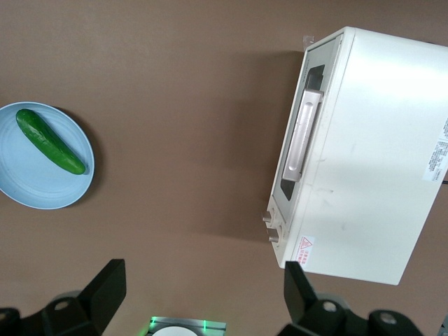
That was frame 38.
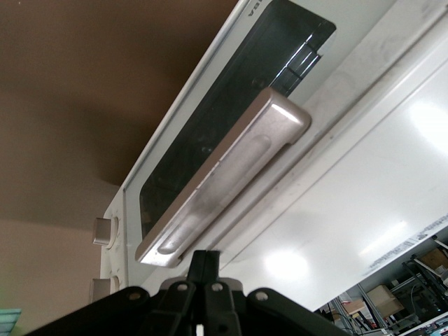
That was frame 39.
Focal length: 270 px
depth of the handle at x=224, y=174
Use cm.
Seen from the camera, the handle at x=224, y=174 lies at a depth of 13.7 centimetres.
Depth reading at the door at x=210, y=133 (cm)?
The estimated depth of the door at x=210, y=133 from the camera is 29.4 centimetres.
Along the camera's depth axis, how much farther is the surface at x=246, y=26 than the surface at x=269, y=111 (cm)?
Along the depth axis, the surface at x=246, y=26 lies beyond the surface at x=269, y=111 by 9.8 centimetres.
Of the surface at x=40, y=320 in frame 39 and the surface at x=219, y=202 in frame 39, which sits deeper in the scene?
As for the surface at x=40, y=320 in frame 39 and the surface at x=219, y=202 in frame 39, the farther away is the surface at x=40, y=320 in frame 39.
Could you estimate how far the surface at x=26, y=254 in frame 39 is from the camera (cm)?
From where the picture was taken, the surface at x=26, y=254 in frame 39 is about 40.5 centimetres away.
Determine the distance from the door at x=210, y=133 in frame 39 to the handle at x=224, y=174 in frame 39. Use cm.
Measured in 3D, the distance from the door at x=210, y=133 in frame 39 to the handle at x=224, y=174 in frame 39 is 16.4 centimetres.
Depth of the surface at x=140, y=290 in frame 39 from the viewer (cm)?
The z-distance from the camera to the surface at x=140, y=290 in frame 39 is 10.5 centimetres.
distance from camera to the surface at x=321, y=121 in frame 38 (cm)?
The camera's distance to the surface at x=321, y=121 in frame 38 comes out to 36.4 centimetres.
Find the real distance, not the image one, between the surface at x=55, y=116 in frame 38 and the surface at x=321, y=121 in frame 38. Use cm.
Taking depth into account, the surface at x=55, y=116 in frame 38 and the surface at x=321, y=121 in frame 38 are 50.8 centimetres apart.
